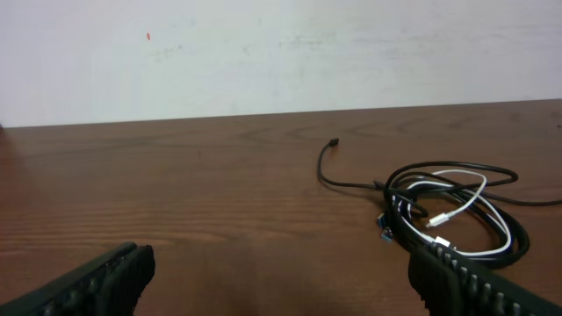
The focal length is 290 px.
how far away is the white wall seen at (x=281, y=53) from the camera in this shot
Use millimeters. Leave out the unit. 544
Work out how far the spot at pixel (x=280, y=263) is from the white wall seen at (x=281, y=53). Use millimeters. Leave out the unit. 399
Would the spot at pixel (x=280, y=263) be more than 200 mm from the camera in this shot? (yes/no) yes
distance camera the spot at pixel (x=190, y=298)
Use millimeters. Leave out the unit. 261
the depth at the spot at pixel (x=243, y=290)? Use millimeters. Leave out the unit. 266
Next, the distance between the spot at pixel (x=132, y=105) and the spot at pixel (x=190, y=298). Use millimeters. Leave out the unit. 458
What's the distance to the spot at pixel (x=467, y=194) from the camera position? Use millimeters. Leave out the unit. 344
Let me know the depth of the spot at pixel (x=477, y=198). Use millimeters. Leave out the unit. 338
